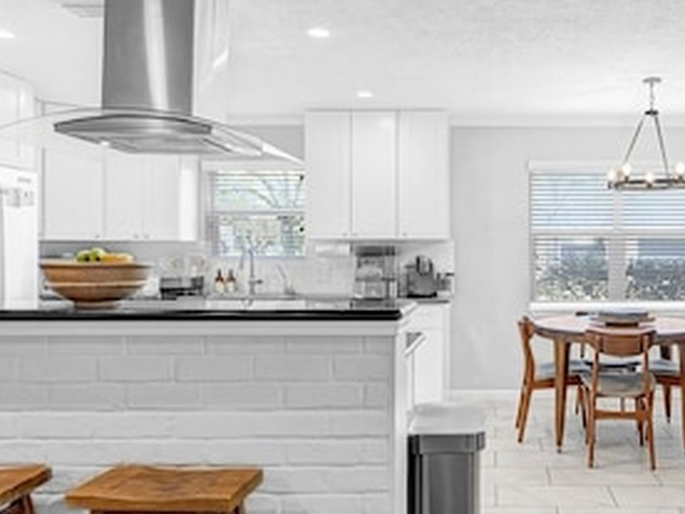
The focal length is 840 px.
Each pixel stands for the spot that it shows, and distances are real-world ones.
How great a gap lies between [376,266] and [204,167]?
1.66 m

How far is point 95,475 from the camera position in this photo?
2706 mm

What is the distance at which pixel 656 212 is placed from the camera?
6750mm

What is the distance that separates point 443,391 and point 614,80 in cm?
269

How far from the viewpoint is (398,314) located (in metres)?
2.54

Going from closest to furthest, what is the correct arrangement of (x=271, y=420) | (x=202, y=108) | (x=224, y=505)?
(x=224, y=505) → (x=271, y=420) → (x=202, y=108)

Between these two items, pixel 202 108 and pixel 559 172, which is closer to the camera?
pixel 202 108

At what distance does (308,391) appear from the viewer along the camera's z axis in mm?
2615

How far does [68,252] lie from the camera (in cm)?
728

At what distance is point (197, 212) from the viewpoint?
7.19 meters

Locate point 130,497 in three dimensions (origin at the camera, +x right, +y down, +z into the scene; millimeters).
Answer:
(-522, 612, 2287)

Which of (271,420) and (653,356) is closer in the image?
(271,420)

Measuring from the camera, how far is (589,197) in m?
6.81

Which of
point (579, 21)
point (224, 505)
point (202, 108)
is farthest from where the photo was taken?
point (579, 21)

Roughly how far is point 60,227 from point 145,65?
159 inches

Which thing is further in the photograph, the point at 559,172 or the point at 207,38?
the point at 559,172

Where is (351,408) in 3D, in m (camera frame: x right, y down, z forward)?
(0.04, 0.46, 2.59)

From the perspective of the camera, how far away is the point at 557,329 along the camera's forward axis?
16.6 ft

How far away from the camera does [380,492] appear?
2.58 meters

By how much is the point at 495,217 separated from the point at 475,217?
164 millimetres

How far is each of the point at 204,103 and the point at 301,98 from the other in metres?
3.16

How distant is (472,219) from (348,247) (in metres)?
1.04

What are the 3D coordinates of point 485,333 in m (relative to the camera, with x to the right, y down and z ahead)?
(1.19, 0.64, 6.88)
